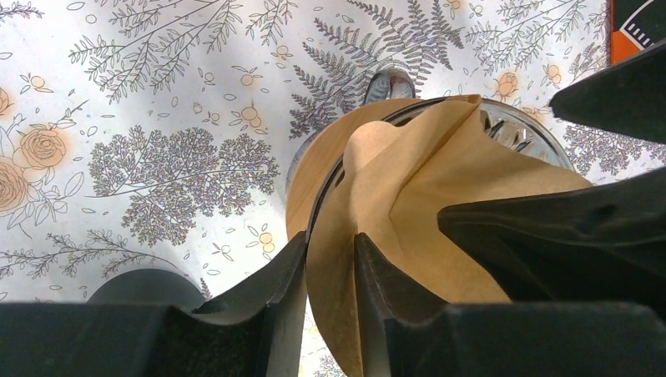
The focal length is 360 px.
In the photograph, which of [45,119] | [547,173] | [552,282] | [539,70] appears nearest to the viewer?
[552,282]

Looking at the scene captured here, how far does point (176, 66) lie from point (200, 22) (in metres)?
0.035

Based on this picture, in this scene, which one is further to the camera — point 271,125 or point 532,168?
point 271,125

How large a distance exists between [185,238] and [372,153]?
21.1 centimetres

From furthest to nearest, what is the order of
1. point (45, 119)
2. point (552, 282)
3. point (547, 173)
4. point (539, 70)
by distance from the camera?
point (539, 70) → point (45, 119) → point (547, 173) → point (552, 282)

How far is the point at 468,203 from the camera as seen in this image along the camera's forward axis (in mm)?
128

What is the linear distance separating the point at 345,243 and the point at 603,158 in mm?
319

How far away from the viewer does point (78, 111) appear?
0.248m

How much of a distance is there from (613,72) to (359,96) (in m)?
0.164

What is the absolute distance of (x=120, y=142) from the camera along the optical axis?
0.836 ft

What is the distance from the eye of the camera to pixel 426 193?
0.132 metres

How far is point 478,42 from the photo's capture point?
0.944ft

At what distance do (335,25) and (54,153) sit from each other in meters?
0.219

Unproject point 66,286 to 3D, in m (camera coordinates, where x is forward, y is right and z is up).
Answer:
(0.262, -0.196, -0.072)

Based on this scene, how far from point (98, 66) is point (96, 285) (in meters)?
0.158

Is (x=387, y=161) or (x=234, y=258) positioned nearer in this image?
(x=387, y=161)

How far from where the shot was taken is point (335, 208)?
11.4 cm

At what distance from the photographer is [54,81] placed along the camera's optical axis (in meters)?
0.243

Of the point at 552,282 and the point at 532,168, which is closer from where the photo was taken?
the point at 552,282

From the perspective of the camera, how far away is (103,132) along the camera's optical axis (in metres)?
0.252

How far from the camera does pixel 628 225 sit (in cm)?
6.1

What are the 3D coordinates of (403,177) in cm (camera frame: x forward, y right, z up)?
(12.1, 2.4, 0.4)

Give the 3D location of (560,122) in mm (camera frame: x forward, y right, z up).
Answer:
(310, 199, 58)
